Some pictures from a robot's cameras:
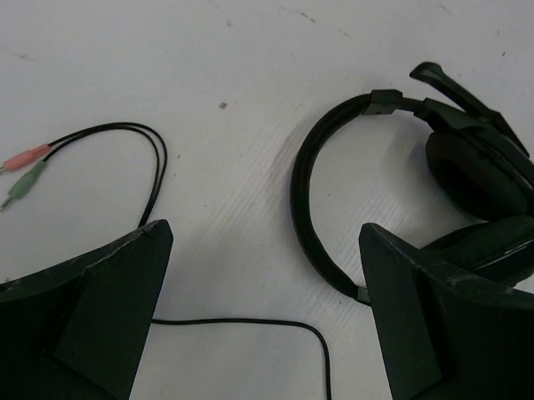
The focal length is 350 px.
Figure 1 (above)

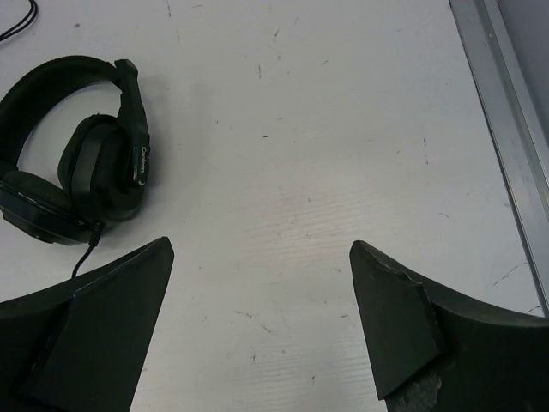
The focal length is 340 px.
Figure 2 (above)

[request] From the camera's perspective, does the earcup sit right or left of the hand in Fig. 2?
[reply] left
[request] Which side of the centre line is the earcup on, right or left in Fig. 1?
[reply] right
